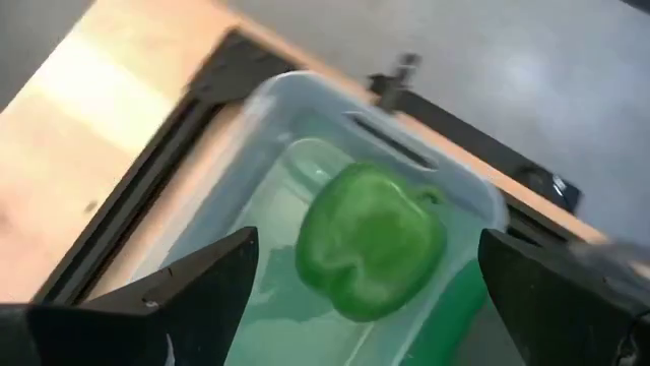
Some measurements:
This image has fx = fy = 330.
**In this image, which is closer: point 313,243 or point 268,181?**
point 313,243

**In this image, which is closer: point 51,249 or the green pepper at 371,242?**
the green pepper at 371,242

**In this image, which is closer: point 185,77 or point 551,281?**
point 551,281

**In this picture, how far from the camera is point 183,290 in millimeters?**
roughly 66 mm

